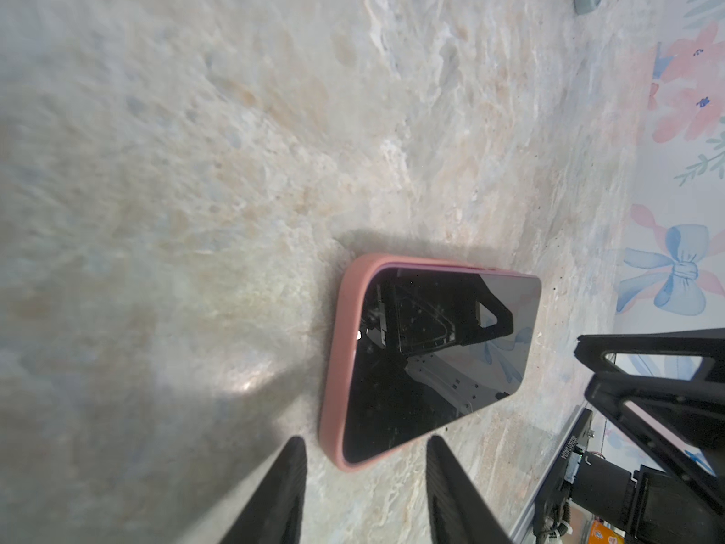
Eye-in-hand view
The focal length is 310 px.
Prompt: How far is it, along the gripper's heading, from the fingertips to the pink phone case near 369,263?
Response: ~0.031 metres

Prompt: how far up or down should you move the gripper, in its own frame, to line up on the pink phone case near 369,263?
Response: 0.045 metres up

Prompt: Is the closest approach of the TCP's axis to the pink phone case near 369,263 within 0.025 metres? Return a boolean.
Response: false

